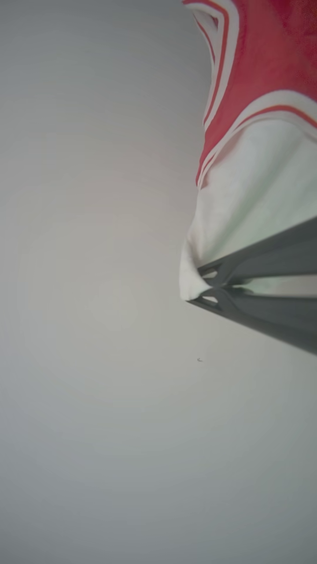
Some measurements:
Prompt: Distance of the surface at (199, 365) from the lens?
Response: 37.7 centimeters.

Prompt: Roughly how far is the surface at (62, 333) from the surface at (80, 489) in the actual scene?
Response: 25.1 centimeters.

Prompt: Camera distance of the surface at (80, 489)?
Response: 33.2 centimeters.

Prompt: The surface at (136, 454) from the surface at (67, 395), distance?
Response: 15.0 centimeters.

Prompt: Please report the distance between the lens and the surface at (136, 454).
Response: 34.5 centimeters.

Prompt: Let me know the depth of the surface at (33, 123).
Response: 41.0 centimeters.

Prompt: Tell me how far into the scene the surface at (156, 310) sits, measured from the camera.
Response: 39.1 centimeters.

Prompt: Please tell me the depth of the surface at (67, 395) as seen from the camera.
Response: 35.9 centimeters.

